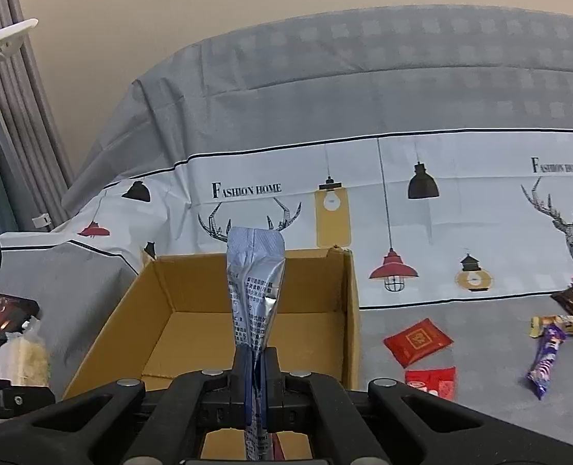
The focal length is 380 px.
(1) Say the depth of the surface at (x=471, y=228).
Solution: 61.9 centimeters
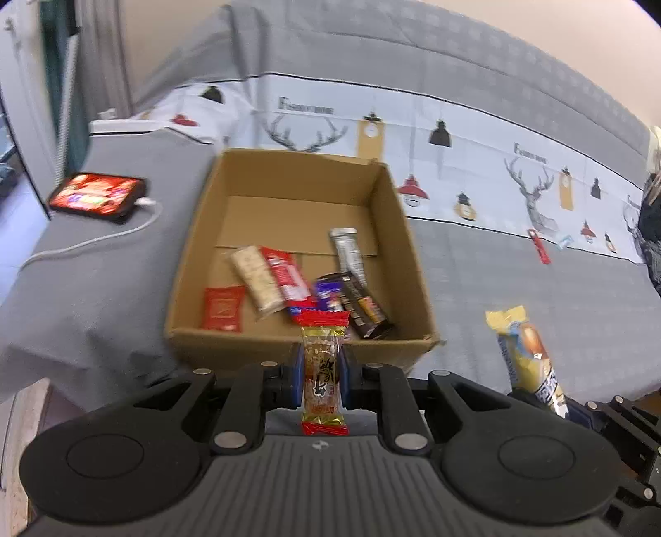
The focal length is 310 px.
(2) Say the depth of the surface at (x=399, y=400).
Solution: 7.7 centimeters
